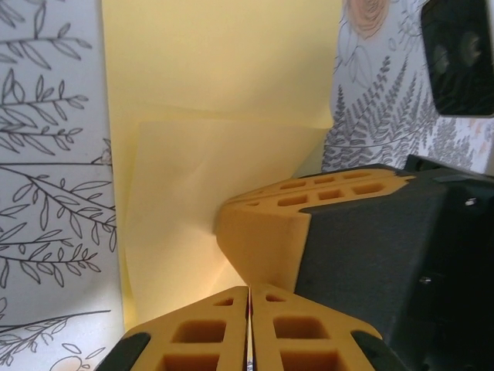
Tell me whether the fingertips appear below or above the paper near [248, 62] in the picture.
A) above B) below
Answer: B)
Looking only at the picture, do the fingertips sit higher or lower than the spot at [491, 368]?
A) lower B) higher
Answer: B)
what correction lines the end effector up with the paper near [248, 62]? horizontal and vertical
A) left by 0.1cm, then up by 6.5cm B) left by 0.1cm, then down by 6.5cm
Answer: A)
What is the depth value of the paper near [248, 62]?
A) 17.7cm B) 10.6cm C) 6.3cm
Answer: B)
